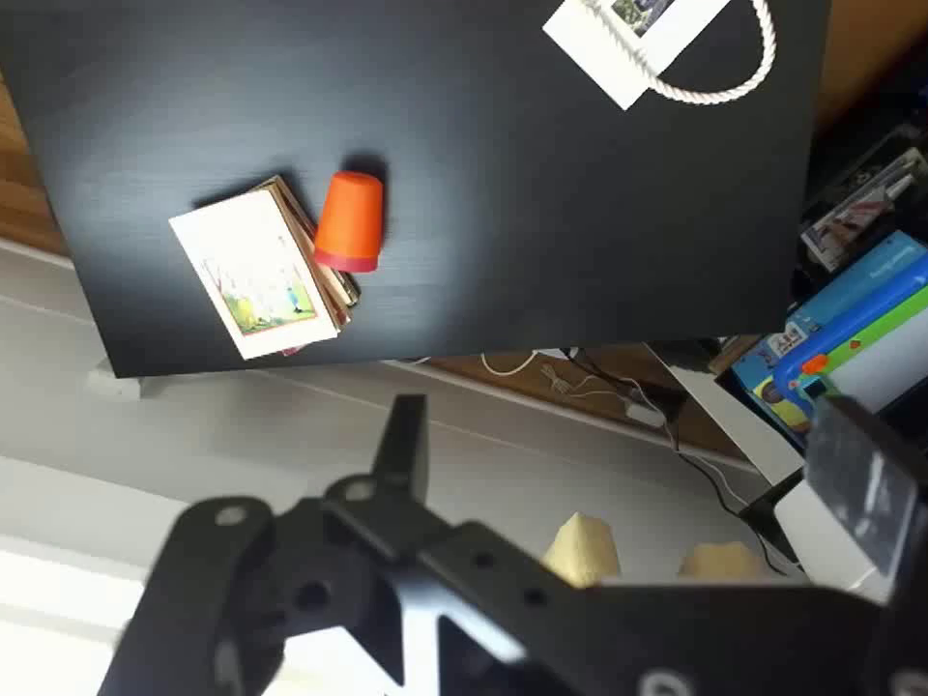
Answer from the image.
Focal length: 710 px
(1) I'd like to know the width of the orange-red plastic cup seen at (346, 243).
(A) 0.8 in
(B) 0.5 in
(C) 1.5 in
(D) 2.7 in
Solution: D
